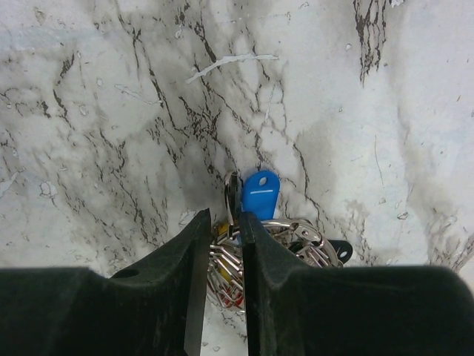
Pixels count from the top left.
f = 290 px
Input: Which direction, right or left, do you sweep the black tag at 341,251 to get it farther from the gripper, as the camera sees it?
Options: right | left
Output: right
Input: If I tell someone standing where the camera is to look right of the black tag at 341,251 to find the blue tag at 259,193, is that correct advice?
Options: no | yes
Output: no
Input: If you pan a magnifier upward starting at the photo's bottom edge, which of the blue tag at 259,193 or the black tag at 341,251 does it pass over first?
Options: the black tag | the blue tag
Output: the black tag
